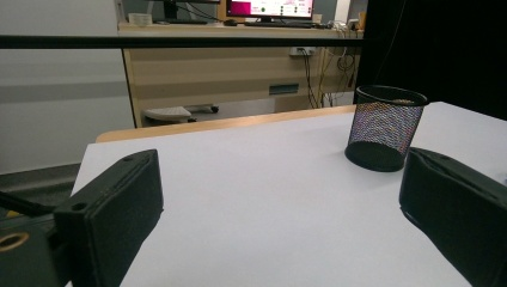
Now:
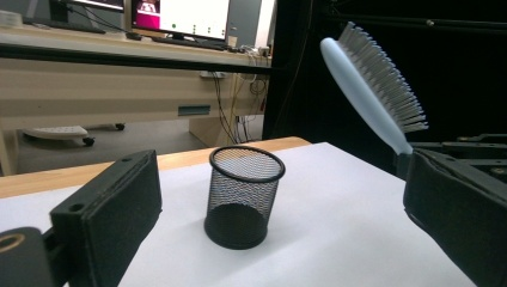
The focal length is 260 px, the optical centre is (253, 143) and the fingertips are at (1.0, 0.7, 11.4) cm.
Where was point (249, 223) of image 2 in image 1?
[386, 154]
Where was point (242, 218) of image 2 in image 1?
[378, 151]
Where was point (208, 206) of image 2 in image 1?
[350, 137]
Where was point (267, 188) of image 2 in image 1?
[414, 112]
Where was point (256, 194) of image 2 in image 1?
[403, 118]
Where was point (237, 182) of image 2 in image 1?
[385, 105]
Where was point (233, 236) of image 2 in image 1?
[376, 161]
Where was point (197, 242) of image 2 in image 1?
[343, 165]
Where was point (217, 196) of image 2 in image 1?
[360, 126]
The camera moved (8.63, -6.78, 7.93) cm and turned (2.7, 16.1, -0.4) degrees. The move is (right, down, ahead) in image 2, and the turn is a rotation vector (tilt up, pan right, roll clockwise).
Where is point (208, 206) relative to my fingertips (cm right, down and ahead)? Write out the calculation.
Match in image 1: (350, 137)
Lens distortion: small
Without the rotation = (350, 137) rotated by (-2.7, -16.1, 0.4) degrees = (273, 150)
Shift in x = 273 − 208 = 65 px
Pixels from centre = 273 − 253 = 20 px
Depth = (focal length × move right − pixels from centre × move ahead) / shift = (260 × 8.63 − 20 × 7.93) / 65 = (2243.8 − 158.6) / 65 = 2085.2 / 65 = 32.1 cm
Right of the camera = (x − centre x) × depth / focal length = (208 − 253) × 32.1 / 260 = -5.6 cm
Down from the camera = (y − centre y) × depth / focal length = (206 − 143) × 32.1 / 260 = 7.8 cm
From the fingertips = (right, down, depth) − fingertips = (-5.6, 7.8, 32.1) − (1.0, 0.7, 11.4) = (-6.6, 7.1, 20.7) cm
Would the fingertips close on that exact spot? no
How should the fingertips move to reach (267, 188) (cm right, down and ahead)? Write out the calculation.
Match in image 1: (414, 112)
Lens distortion: small
Without the rotation = (414, 112) rotated by (-2.7, -16.1, 0.4) degrees = (326, 128)
Shift in y = 128 − 188 = -60 px
Pixels from centre = 128 − 143 = -15 px
Depth = (focal length × move down − pixels from centre × move ahead) / shift = (260 × (-6.78) − (-15) × 7.93) / (-60) = (-1762.8 − (-118.95)) / (-60) = -1643.85 / (-60) = 27.4 cm
Right of the camera = (x − centre x) × depth / focal length = (267 − 253) × 27.4 / 260 = 1.5 cm
Down from the camera = (y − centre y) × depth / focal length = (188 − 143) × 27.4 / 260 = 4.7 cm
From the fingertips = (right, down, depth) − fingertips = (1.5, 4.7, 27.4) − (1.0, 0.7, 11.4) = (0.5, 4.0, 16.0) cm
Would the fingertips close on that exact spot? no
